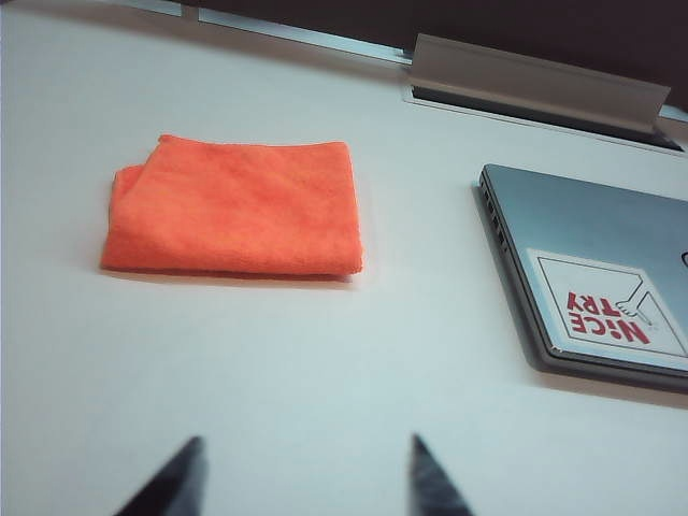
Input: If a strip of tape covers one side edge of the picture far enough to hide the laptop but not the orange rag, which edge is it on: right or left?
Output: right
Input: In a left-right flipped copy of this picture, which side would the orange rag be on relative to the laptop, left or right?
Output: right
